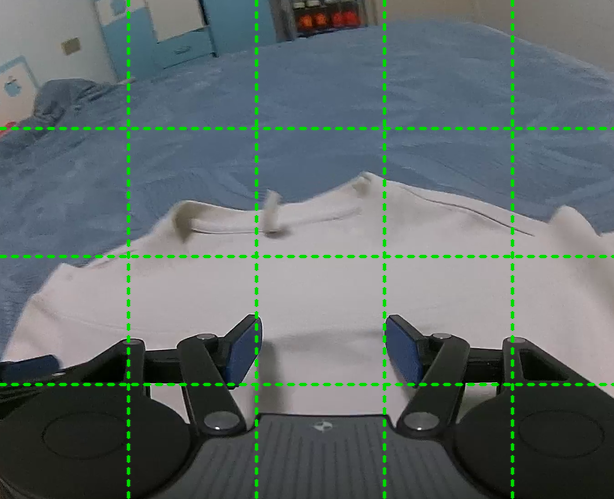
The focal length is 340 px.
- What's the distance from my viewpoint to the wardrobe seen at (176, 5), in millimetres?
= 1519
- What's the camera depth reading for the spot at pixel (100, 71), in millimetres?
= 1661
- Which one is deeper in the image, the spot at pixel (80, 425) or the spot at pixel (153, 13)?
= spot at pixel (153, 13)
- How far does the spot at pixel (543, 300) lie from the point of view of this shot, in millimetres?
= 144
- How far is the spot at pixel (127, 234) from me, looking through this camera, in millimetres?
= 312
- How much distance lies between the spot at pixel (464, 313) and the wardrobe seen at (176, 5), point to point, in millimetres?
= 2149
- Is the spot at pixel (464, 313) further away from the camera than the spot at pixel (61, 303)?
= no
